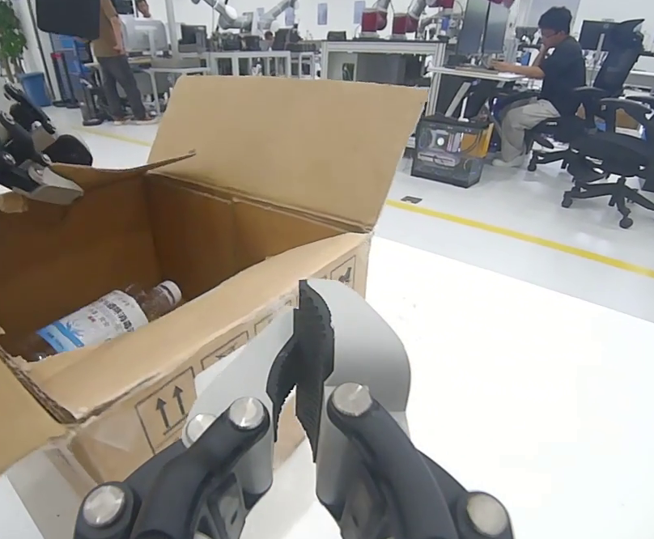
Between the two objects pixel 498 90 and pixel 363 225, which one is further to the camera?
pixel 498 90

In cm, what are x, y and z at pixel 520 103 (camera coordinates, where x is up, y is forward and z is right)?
(125.6, 313.7, 146.2)

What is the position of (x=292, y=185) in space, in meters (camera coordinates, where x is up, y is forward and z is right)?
(0.067, 0.326, -0.031)

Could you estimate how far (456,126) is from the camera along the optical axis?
289.6cm

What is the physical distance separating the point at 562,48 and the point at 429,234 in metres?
1.816

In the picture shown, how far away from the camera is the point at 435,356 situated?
42.0 centimetres

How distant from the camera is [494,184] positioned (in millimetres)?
2948

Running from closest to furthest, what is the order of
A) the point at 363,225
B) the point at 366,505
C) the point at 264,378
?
the point at 366,505
the point at 264,378
the point at 363,225

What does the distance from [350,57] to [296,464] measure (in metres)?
3.920

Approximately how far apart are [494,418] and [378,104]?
0.937 feet

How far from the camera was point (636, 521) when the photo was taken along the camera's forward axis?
26.6 centimetres

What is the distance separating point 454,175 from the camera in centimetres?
295.5

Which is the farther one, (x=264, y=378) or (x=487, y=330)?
(x=487, y=330)

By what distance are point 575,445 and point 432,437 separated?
12.3 centimetres

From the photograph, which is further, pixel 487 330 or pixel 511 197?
pixel 511 197

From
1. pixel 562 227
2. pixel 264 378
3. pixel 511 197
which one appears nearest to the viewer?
pixel 264 378

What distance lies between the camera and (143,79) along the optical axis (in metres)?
4.949

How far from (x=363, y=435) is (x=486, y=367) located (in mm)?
375

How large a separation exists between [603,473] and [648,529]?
1.90 inches

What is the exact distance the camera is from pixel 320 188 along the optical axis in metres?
0.313

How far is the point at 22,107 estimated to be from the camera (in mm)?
279

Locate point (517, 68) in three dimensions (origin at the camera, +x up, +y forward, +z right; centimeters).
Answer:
(149.0, 306.6, 140.2)

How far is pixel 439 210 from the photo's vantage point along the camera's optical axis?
2.516 m
